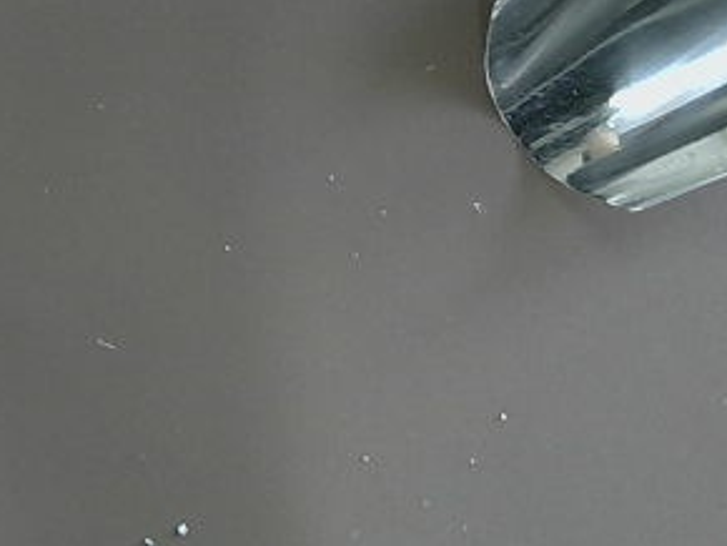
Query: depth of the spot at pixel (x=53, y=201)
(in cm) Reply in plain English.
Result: Roughly 34.3 centimetres.
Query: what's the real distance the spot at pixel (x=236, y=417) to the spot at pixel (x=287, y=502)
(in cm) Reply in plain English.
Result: Best guess: 3.0 centimetres.
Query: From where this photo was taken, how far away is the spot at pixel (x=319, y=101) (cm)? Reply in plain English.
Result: Depth: 33.9 centimetres.
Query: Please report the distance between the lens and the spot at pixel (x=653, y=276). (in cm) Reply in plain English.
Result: Depth: 34.6 centimetres.
